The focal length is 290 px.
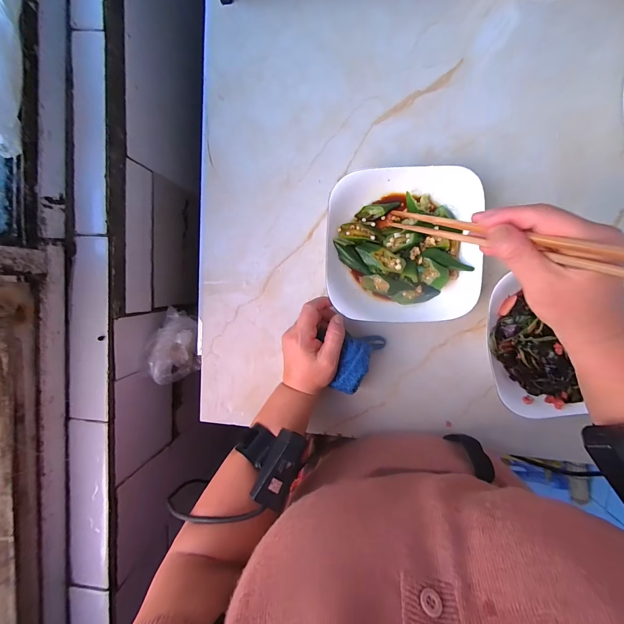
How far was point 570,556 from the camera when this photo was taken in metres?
0.161

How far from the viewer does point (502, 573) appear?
16.2cm

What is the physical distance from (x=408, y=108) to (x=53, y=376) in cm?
53.9

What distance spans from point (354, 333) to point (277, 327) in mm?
106

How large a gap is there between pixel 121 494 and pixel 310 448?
0.287m

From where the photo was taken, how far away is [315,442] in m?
0.547

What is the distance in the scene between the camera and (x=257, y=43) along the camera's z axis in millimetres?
372

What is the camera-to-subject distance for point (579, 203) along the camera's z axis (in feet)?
1.139

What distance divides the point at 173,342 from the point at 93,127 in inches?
11.84

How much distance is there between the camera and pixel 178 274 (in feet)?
1.643

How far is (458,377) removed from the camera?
38.7cm

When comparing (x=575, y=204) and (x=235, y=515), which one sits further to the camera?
(x=575, y=204)

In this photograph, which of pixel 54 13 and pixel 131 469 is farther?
pixel 131 469

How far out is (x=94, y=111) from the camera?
381mm

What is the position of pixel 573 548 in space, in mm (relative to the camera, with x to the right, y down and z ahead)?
(147, 133, 165)

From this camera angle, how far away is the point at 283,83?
370mm

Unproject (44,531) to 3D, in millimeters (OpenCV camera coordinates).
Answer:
(-319, 263, 350)

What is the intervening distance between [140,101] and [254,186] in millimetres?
196

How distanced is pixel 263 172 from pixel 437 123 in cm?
22.4

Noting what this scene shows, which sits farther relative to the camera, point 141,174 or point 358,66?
point 141,174

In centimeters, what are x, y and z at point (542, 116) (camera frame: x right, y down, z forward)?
(26.9, -22.9, 34.3)
